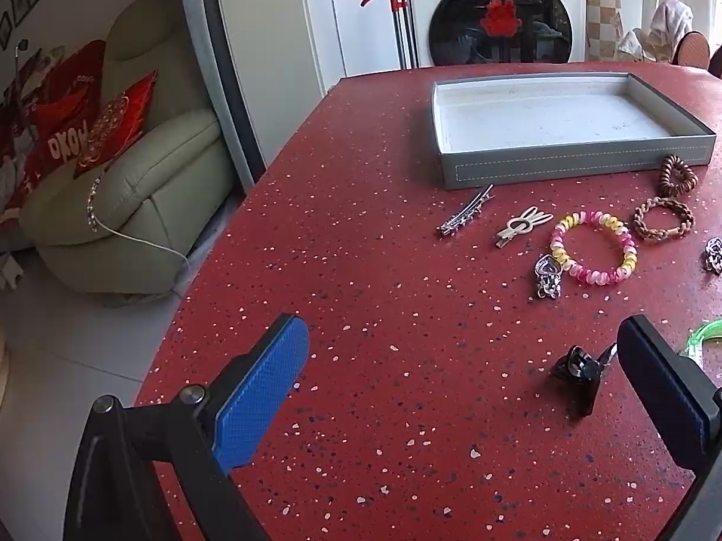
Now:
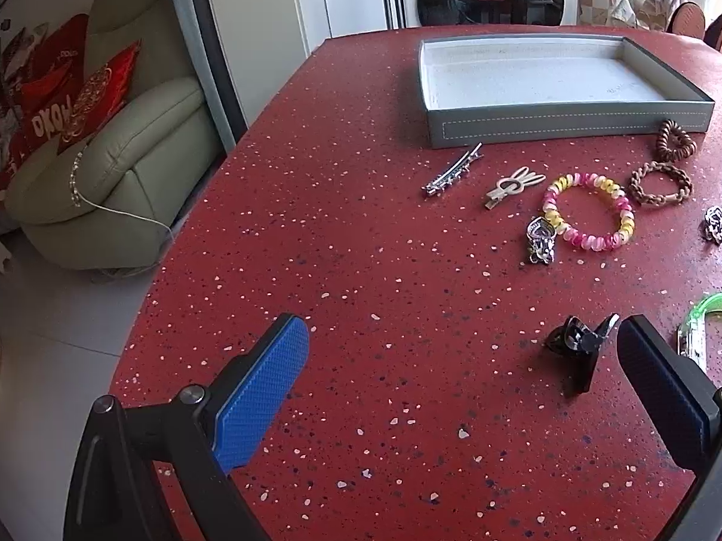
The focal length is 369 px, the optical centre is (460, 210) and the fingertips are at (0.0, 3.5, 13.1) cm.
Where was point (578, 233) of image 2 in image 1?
[584, 269]
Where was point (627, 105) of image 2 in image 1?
[631, 143]
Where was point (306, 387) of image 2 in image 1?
[328, 411]
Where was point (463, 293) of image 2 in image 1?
[476, 326]
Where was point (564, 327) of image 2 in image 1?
[568, 356]
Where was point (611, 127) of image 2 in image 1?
[616, 165]
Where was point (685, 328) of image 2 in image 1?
[683, 354]
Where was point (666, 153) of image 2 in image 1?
[668, 188]
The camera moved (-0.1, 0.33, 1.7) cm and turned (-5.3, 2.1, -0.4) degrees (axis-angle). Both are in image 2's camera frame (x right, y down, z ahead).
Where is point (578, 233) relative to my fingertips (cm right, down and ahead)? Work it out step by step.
Same point in image 1: (584, 269)
Lens distortion: too large to triangulate
Estimated depth ≈ 21.8 cm
Right of the camera ≈ 7.2 cm
Down from the camera ≈ 1.5 cm
From the fingertips = (right, down, depth) - fingertips = (7.2, 1.5, 21.8) - (0.0, 3.5, 13.1) = (7.2, -2.0, 8.7) cm
Between the fingers? no
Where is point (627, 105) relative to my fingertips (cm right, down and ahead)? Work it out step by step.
Same point in image 1: (631, 143)
Lens distortion: too large to triangulate
Estimated depth ≈ 29.0 cm
Right of the camera ≈ 14.6 cm
Down from the camera ≈ -9.1 cm
From the fingertips = (right, down, depth) - fingertips = (14.6, -9.1, 29.0) - (0.0, 3.5, 13.1) = (14.6, -12.6, 15.9) cm
Between the fingers? no
